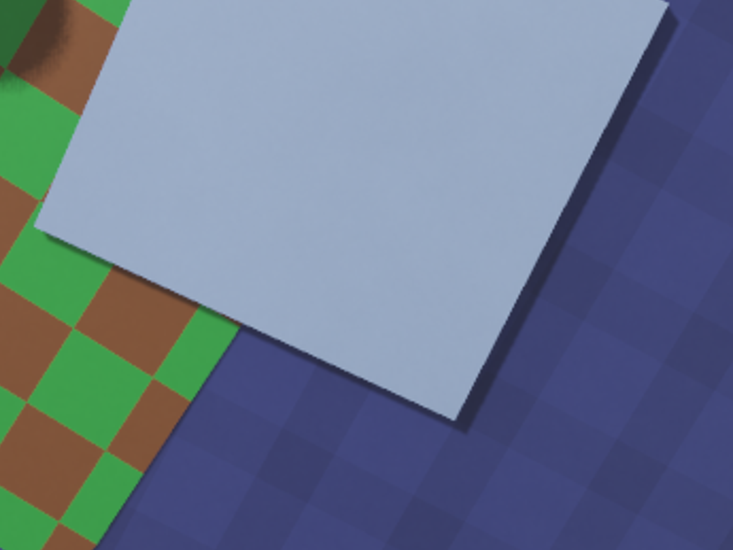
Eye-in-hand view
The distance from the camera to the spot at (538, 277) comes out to 0.309 m.
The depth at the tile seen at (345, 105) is 0.299 m.
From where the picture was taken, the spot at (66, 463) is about 0.320 m away.
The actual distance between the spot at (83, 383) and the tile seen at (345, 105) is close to 0.076 m.
